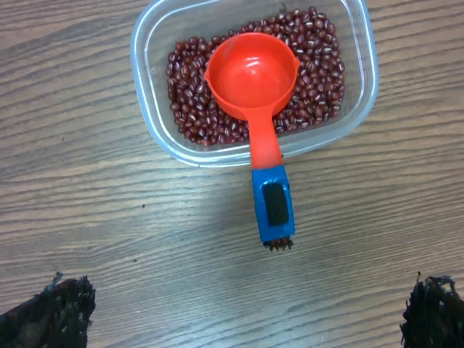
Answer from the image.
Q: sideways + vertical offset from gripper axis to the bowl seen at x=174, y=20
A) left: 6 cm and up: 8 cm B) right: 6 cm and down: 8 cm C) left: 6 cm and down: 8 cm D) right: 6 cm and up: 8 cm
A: A
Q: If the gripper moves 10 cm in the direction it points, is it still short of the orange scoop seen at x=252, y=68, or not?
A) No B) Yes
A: B
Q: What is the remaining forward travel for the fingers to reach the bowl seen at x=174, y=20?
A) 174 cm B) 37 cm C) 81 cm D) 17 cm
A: D
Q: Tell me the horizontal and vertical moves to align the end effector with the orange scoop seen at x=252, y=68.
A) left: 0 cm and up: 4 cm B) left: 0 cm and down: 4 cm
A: A
